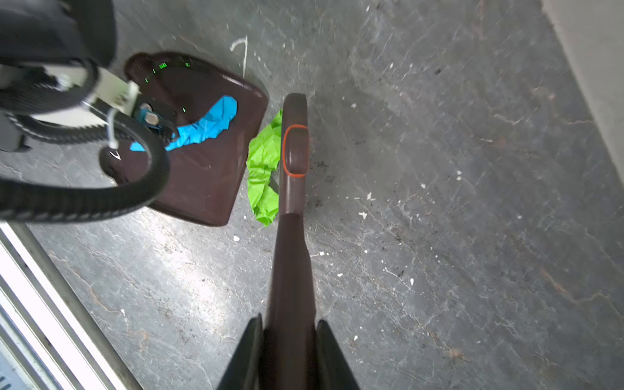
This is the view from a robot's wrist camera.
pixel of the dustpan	(208, 185)
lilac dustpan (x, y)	No lilac dustpan in this image
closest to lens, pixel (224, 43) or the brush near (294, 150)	The brush near (294, 150)
